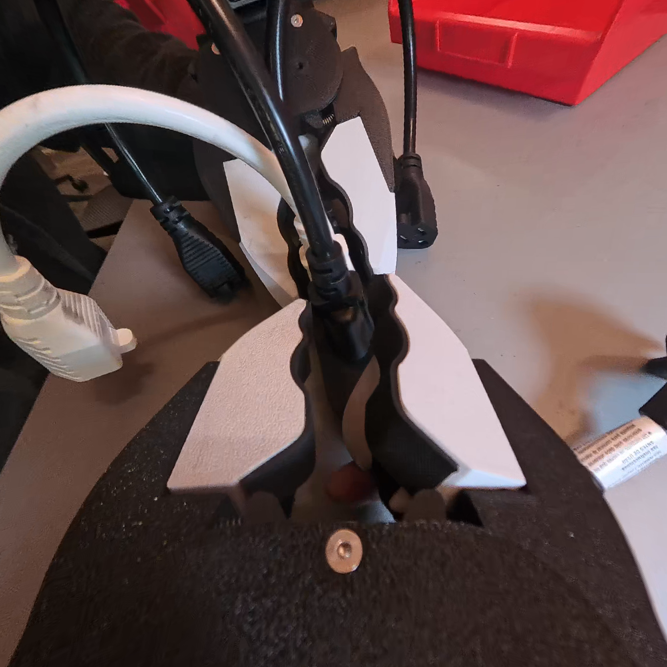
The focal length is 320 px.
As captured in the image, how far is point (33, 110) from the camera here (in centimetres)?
7.9

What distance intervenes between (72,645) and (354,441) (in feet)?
0.316

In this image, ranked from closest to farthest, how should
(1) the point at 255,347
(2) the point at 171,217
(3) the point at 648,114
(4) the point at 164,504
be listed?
(4) the point at 164,504 < (1) the point at 255,347 < (2) the point at 171,217 < (3) the point at 648,114

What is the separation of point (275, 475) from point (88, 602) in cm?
3.2

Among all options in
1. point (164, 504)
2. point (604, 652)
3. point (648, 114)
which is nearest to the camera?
point (604, 652)

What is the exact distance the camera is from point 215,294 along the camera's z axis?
223mm

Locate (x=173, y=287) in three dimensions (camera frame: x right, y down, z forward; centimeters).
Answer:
(-12.0, -3.5, 24.8)

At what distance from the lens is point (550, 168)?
0.717ft

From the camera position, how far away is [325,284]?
12.1 cm

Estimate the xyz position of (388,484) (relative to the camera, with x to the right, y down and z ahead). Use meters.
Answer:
(0.023, 0.063, 0.137)

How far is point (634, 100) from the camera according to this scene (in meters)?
0.232

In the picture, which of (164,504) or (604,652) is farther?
(164,504)

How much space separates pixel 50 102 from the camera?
0.261 ft

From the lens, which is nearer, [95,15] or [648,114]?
[648,114]

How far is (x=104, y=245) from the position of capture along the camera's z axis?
420mm

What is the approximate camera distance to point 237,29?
0.260 ft

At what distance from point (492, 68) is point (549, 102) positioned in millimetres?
57

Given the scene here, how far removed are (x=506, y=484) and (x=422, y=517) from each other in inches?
0.71

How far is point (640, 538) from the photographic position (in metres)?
0.119

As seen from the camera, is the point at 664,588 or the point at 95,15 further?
the point at 95,15

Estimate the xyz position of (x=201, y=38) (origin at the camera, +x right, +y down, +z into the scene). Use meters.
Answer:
(-0.064, -0.145, 0.155)

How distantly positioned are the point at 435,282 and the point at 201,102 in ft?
0.513

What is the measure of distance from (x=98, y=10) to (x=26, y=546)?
368 mm
